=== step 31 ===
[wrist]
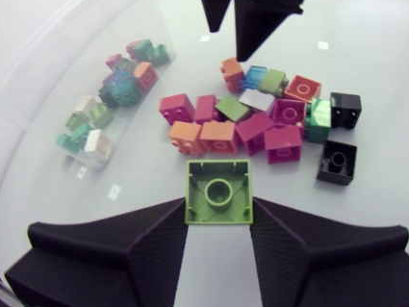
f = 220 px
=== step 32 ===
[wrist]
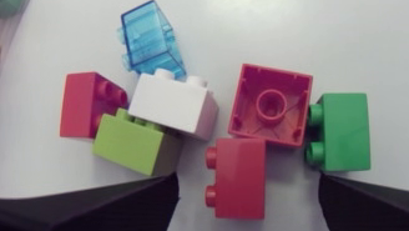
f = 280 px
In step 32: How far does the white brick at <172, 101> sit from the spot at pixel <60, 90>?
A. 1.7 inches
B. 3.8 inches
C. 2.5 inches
B
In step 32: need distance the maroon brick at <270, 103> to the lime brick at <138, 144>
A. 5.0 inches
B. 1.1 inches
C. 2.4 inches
C
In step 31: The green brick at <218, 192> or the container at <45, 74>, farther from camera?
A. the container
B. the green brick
A
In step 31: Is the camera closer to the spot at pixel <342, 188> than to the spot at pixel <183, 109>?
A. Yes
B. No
A
